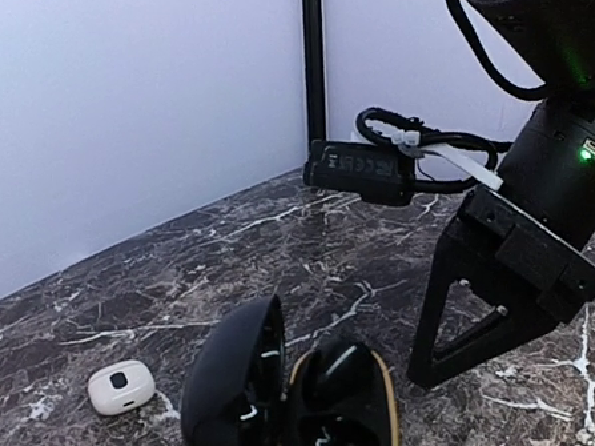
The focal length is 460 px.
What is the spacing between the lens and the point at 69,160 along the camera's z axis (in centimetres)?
58.0

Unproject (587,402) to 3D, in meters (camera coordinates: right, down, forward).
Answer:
(0.216, 0.133, 0.275)

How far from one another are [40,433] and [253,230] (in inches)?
15.82

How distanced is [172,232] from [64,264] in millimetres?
166

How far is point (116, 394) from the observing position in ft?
0.997

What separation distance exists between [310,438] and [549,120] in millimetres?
170

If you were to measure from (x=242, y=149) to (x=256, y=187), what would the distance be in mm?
79

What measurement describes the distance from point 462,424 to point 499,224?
0.186 meters

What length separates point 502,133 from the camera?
29.98 inches

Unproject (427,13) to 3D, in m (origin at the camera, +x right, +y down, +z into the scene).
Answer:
(0.237, -0.395, 0.773)

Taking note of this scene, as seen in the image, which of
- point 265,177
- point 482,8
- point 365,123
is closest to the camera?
point 482,8

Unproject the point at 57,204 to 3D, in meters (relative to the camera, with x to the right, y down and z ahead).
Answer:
(-0.332, -0.029, 0.576)

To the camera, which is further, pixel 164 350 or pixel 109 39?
pixel 109 39

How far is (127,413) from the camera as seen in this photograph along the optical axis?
31.3cm

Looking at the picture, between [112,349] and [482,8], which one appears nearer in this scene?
[482,8]

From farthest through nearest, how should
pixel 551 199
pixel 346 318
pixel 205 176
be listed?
pixel 205 176 > pixel 346 318 > pixel 551 199

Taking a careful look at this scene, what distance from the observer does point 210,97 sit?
0.766m

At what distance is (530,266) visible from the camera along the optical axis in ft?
0.517

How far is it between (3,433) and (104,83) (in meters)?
0.483

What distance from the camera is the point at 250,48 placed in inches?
32.10

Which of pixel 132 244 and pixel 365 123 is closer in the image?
pixel 365 123

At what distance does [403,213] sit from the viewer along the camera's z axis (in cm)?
66.0

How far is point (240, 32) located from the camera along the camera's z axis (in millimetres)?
785
